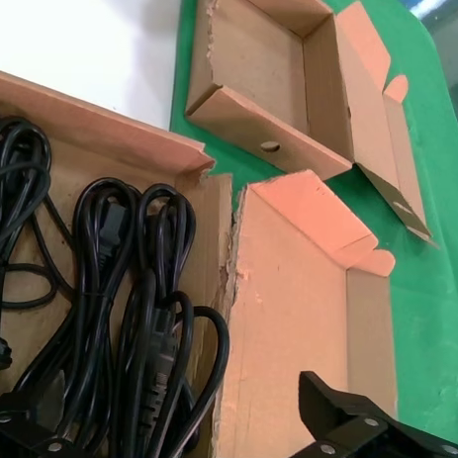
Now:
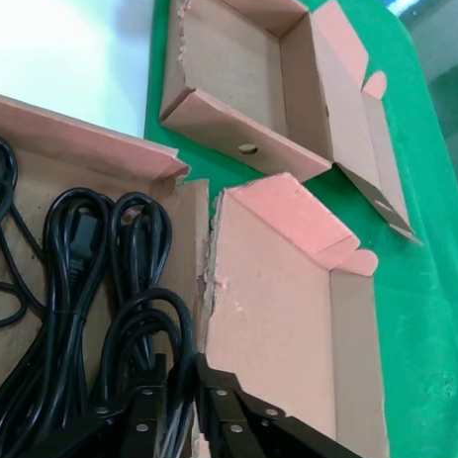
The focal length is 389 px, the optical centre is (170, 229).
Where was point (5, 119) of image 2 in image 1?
[42, 108]
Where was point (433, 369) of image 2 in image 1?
[447, 371]
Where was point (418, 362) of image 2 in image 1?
[432, 364]
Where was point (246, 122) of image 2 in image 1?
[271, 119]
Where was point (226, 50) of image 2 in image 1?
[250, 49]
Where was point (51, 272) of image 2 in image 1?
[81, 257]
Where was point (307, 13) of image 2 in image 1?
[331, 15]
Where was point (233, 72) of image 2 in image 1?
[257, 71]
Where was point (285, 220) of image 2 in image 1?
[305, 216]
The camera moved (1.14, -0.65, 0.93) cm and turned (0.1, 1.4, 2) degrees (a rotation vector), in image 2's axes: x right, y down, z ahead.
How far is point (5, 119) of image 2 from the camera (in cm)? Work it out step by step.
Same point in image 1: (42, 108)
Lens distortion: small
Corrected for the turn = (42, 108) rotated by (-0.1, -1.4, -2) degrees = (27, 112)
Shift in x = 27 - 5 = 22 px
Pixels from centre = 27 - 170 = -143 px
Depth = (focal length × move right - pixels from centre × move ahead) / shift = (389 × 1.14 - (-143) × 0.93) / 22 = (443.46 - (-132.99)) / 22 = 576.45 / 22 = 26.2 cm
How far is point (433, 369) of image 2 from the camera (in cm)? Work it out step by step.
Same point in image 1: (447, 371)
Lens distortion: too large to triangulate
Depth ≈ 42.9 cm
